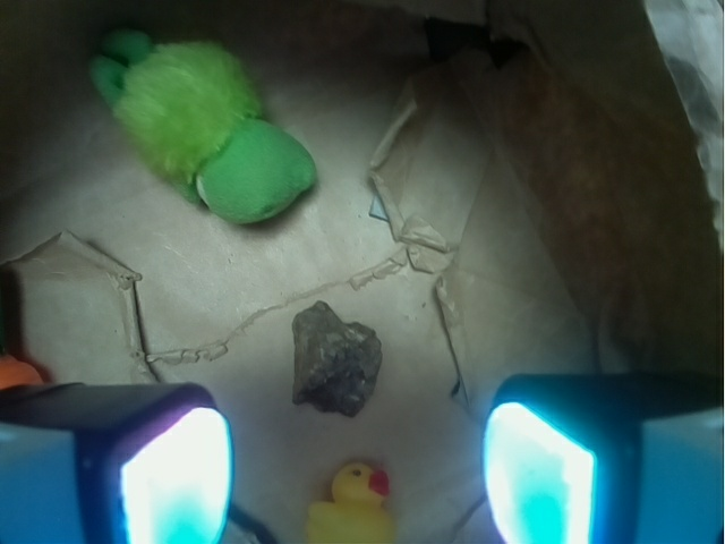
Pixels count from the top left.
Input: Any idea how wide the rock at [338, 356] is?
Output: About 1.2 inches
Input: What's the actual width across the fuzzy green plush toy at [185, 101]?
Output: About 1.6 inches
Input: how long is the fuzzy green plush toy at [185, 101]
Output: About 2.8 inches
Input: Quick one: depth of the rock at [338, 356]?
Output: About 4.7 inches
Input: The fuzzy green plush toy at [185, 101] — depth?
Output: About 4.0 inches
